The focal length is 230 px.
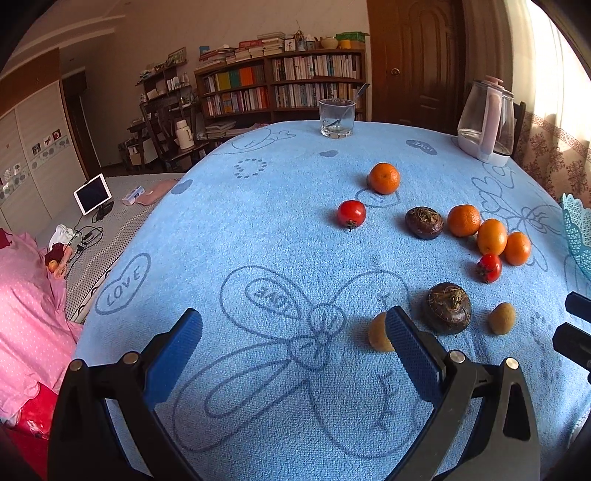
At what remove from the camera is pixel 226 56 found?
1.50 metres

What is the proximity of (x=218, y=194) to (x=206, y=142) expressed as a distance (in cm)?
183.4

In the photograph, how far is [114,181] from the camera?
57.02 inches

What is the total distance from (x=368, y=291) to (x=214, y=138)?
241.3 centimetres

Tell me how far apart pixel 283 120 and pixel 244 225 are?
200.1cm

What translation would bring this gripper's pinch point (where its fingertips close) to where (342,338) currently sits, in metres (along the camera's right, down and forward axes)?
(0.033, 0.028, 0.010)

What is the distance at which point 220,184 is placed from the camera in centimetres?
29.5

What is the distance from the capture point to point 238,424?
100 millimetres

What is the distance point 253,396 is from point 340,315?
8.2 cm

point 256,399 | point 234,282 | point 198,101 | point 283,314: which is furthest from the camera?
point 198,101

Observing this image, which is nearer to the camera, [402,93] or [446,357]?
[446,357]

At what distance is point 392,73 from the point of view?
1380 millimetres

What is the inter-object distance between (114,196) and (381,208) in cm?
165.4

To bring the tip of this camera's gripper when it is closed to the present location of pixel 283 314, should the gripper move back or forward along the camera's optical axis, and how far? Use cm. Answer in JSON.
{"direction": "forward", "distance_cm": 2.7}

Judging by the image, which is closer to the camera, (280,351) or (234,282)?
(280,351)

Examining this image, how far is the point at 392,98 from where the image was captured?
1.53m

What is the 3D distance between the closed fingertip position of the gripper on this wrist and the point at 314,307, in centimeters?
3.6

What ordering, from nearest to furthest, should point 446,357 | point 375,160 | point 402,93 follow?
point 446,357
point 375,160
point 402,93

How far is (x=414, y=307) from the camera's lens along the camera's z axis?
0.496 ft

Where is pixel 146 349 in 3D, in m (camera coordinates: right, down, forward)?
(-0.057, 0.041, 0.068)

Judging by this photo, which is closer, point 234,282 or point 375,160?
point 234,282

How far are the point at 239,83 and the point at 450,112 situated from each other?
195.1cm

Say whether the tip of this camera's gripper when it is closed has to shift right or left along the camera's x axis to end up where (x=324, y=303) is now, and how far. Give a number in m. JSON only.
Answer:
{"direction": "right", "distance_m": 0.023}

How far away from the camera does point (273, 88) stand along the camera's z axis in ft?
5.49

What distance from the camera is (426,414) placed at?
9.1cm

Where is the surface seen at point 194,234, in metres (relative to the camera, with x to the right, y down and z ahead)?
(-0.105, -0.010, 0.226)

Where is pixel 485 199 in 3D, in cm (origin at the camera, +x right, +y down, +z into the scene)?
(28.8, -6.7, 24.4)
